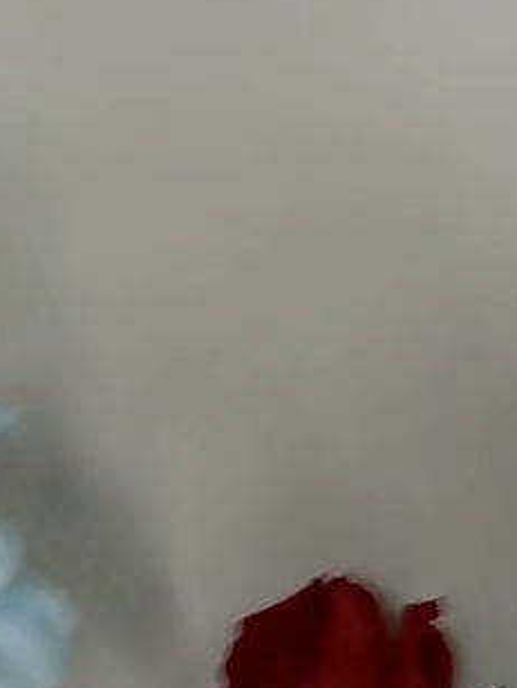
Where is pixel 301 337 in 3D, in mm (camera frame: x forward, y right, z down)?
(343, 17, -3)

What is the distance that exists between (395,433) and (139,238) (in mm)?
125

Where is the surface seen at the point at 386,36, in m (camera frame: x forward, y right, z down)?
(0.373, 0.055, -0.132)

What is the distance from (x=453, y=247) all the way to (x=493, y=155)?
46mm

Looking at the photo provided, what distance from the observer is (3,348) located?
329 millimetres

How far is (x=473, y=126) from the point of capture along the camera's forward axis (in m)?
0.37

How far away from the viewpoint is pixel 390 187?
35.9cm

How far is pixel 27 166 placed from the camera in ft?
1.13

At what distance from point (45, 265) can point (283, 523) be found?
0.13m

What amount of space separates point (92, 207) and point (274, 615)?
0.549 ft

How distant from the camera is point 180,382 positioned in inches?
13.16

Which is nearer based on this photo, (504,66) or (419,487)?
(419,487)

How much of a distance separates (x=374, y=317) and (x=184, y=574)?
122 mm

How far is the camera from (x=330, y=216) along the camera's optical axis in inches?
13.93

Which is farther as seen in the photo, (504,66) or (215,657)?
(504,66)

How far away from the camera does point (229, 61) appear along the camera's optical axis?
36.2 centimetres

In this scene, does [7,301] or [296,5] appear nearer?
[7,301]

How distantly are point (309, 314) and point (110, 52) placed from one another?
13.5cm

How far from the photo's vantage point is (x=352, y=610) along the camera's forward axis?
27.3cm

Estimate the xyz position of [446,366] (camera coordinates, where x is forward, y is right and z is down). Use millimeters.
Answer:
(347, 74, 9)

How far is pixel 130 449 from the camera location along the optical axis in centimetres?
32.7
